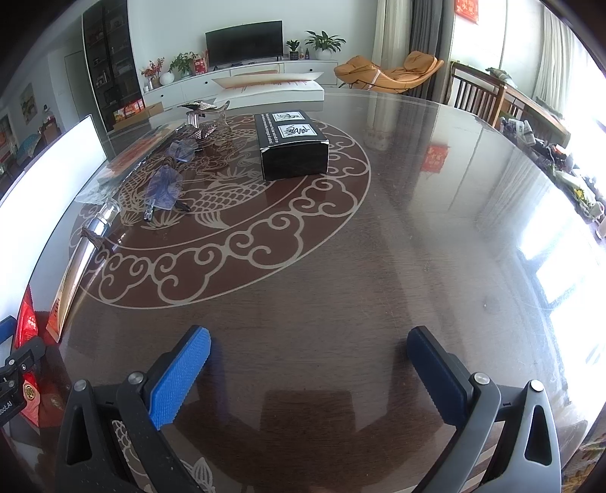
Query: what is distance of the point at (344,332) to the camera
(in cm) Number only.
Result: 11
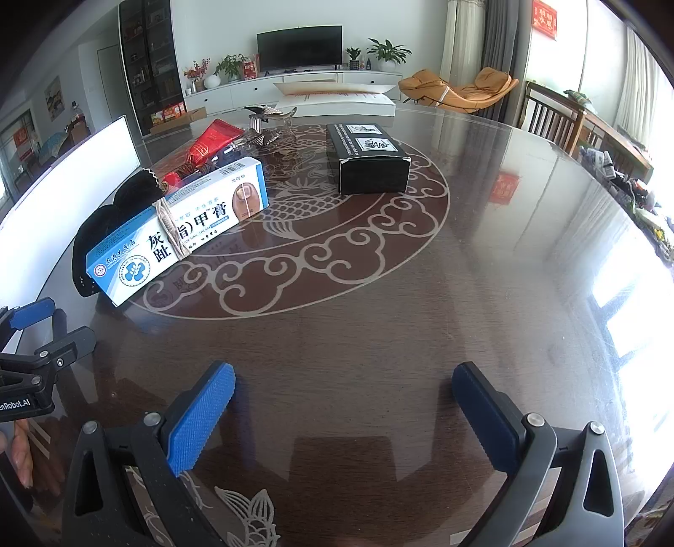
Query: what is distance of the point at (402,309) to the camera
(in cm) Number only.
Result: 13
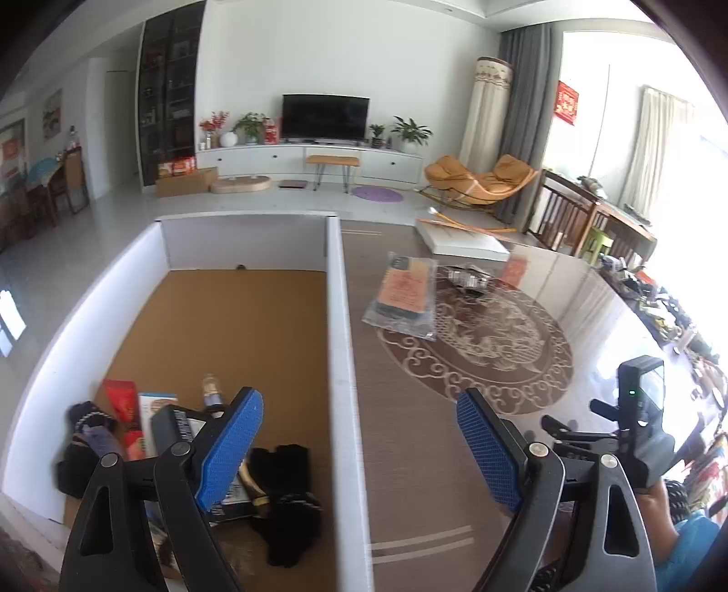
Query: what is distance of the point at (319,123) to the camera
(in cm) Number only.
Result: 237
